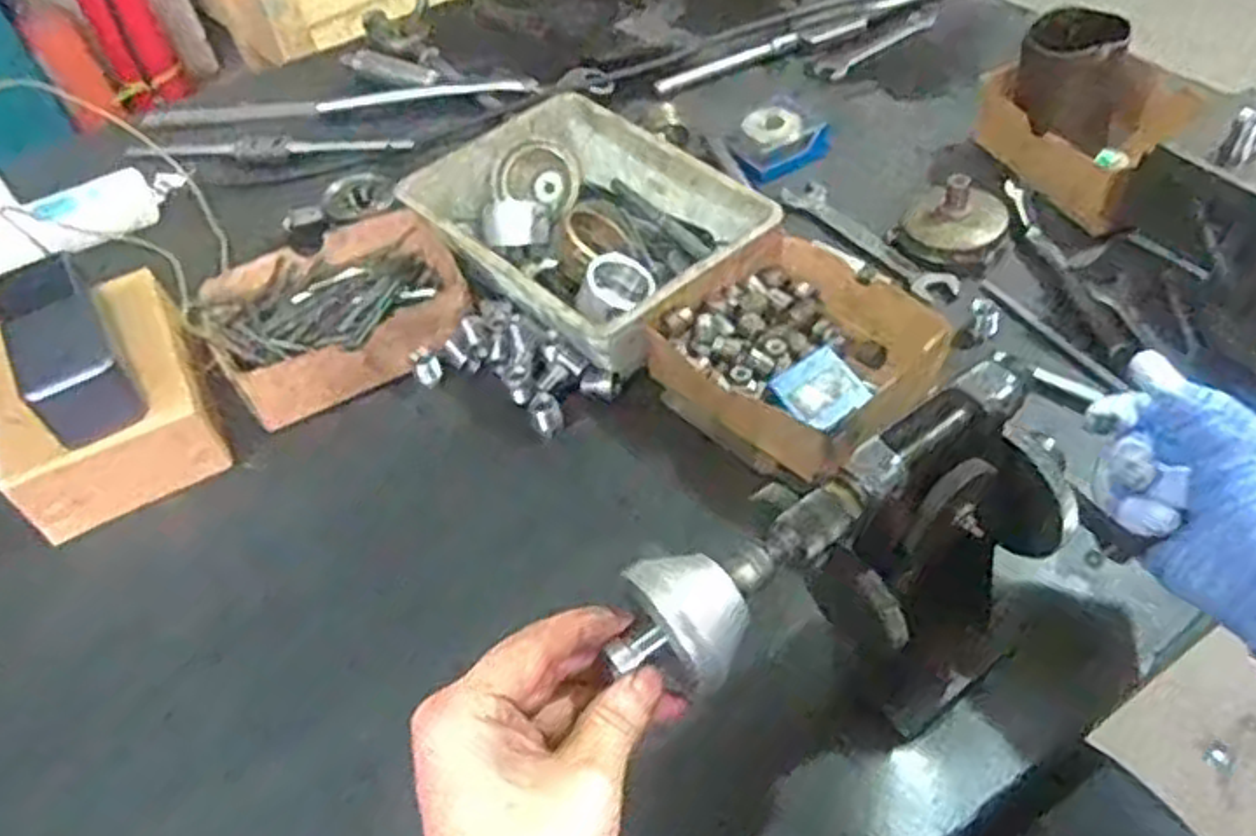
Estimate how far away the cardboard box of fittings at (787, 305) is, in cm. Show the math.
Edge pixels: (704, 436), (871, 269)
True span ~ 15.5 cm
Span in pixels = sqrt((871 - 704)**2 + (436 - 269)**2) = 236 px
Focal length ~ 990 px
Depth = focal length * true span / span in pixels = 990 * 15.5 / 236 = 65.0 cm
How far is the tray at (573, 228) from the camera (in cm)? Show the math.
Edge pixels: (397, 186), (643, 363)
True span ~ 22.4 cm
Span in pixels = sqrt((643 - 397)**2 + (363 - 186)**2) = 303 px
Depth = focal length * true span / span in pixels = 990 * 22.4 / 303 = 73.2 cm
